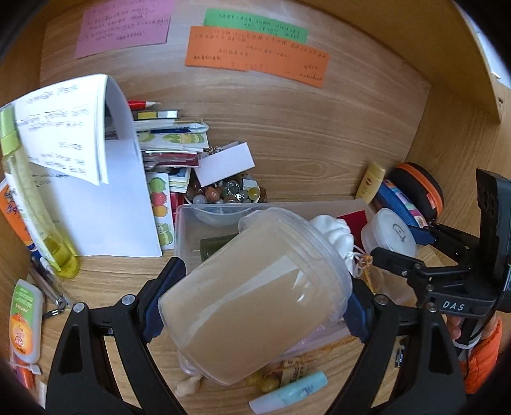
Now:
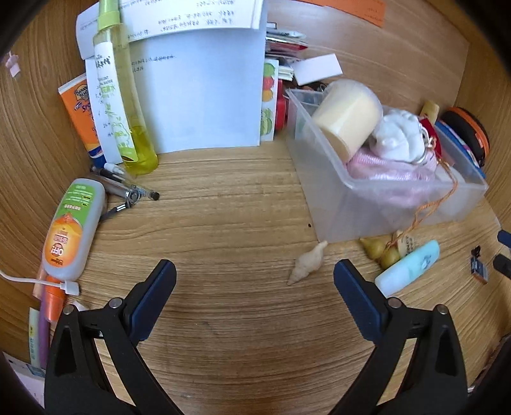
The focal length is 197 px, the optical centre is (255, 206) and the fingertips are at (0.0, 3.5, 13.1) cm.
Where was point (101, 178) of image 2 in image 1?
[38, 278]
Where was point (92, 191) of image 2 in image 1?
[32, 296]
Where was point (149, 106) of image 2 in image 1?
[61, 217]
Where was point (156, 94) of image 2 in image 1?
[64, 208]
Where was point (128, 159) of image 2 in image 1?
[54, 267]
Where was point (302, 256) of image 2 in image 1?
[179, 384]
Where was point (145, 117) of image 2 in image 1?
[59, 229]
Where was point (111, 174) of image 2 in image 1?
[45, 272]
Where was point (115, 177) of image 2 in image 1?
[48, 278]
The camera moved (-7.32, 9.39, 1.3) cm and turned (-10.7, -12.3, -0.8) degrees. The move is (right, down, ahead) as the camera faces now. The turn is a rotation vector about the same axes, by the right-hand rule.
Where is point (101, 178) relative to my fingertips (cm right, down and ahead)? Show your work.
Same point in image 1: (38, 278)
Lens distortion: too large to triangulate
Estimated depth ≈ 17.9 cm
Right of the camera ≈ -18.3 cm
Down from the camera ≈ -3.3 cm
Offset = (right, down, depth) - fingertips = (-18.3, -3.3, 17.9) - (0.0, 3.5, 13.1) = (-18.3, -6.8, 4.8) cm
Between the fingers? no
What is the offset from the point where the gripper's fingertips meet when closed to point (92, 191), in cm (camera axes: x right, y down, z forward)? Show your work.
Same point in image 1: (32, 296)
Lens distortion: too large to triangulate
Estimated depth ≈ 14.6 cm
Right of the camera ≈ -16.3 cm
Down from the camera ≈ -1.5 cm
Offset = (right, down, depth) - fingertips = (-16.3, -1.5, 14.6) - (0.0, 3.5, 13.1) = (-16.3, -5.0, 1.5) cm
Between the fingers? no
